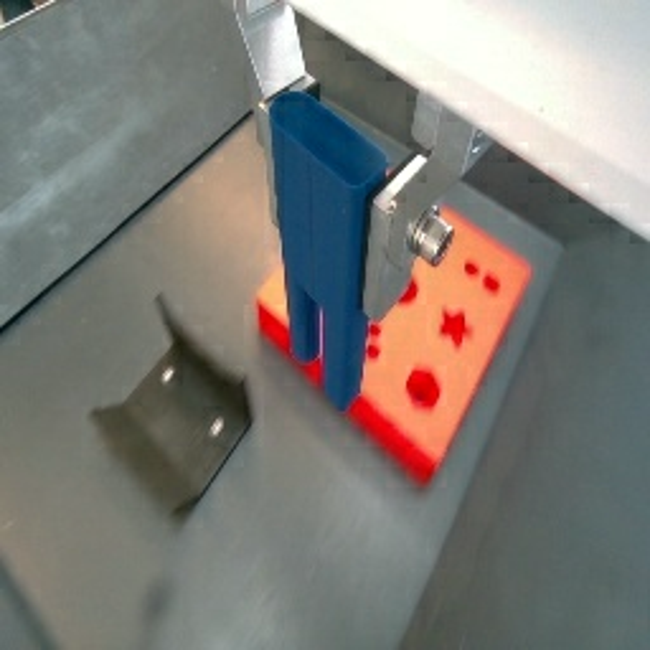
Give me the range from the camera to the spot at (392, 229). Roughly 0.106 metres.
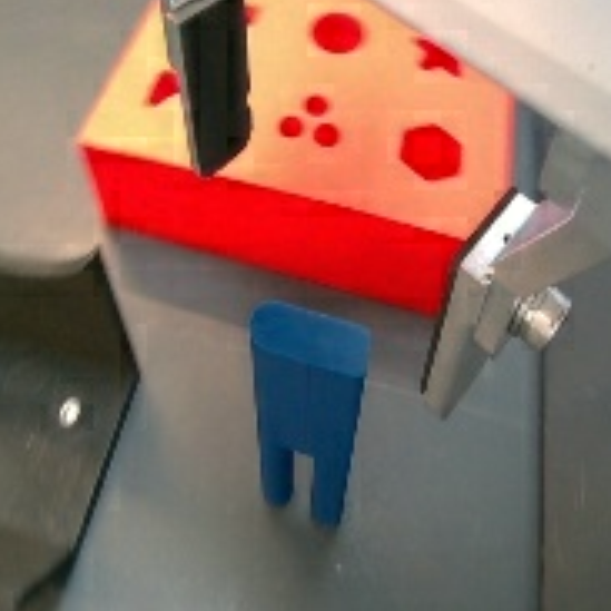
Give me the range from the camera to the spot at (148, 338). Roughly 0.286 metres.
